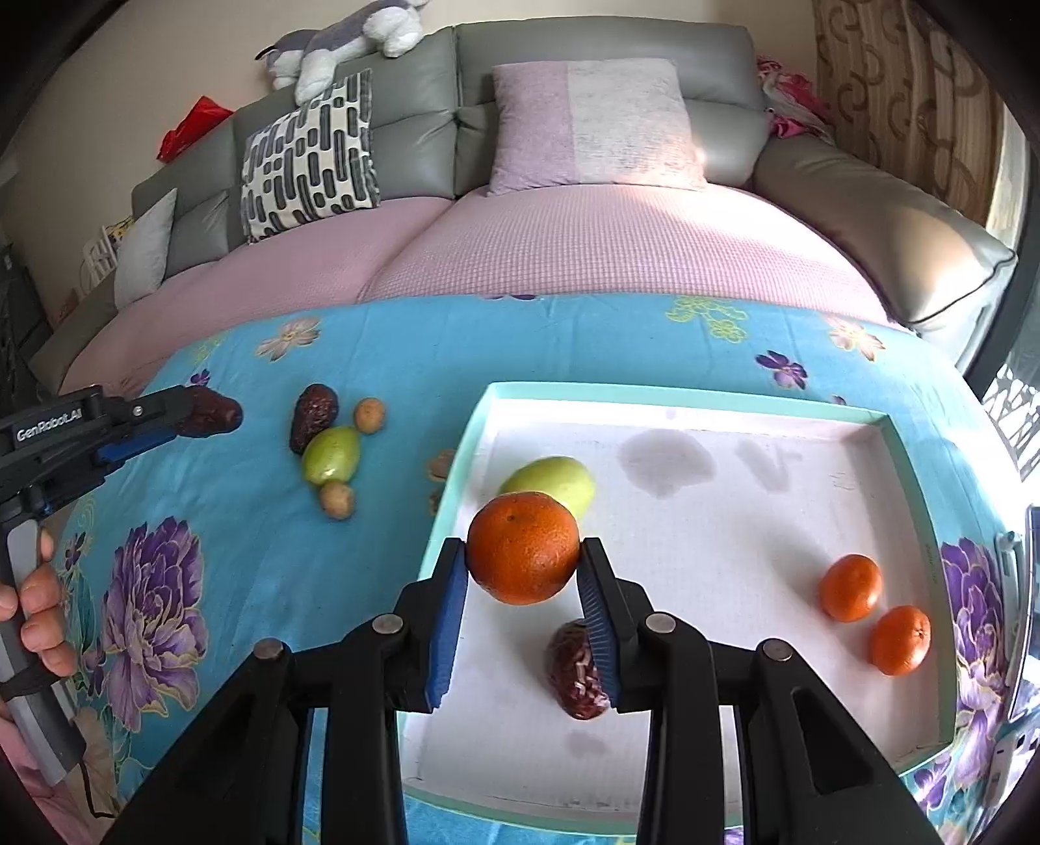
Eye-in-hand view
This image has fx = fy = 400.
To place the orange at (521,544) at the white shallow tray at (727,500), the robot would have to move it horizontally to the right in the image.
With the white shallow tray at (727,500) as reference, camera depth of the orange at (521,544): closer.
